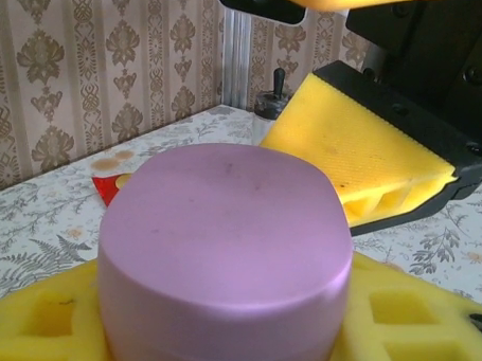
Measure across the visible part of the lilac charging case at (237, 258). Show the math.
Actual size ~ 3.6 cm
Edges: (99, 258), (351, 258)
Apparent size = 351 - 99 = 252 px
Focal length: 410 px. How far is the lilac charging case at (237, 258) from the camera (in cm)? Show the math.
Depth = focal length * actual size / apparent size = 410 * 3.6 / 252 = 5.9 cm
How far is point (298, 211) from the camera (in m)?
0.07
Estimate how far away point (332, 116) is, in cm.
13.2
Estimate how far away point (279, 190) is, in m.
0.07
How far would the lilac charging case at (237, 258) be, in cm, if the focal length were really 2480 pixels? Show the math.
Depth = focal length * actual size / apparent size = 2480 * 3.6 / 252 = 35.4 cm
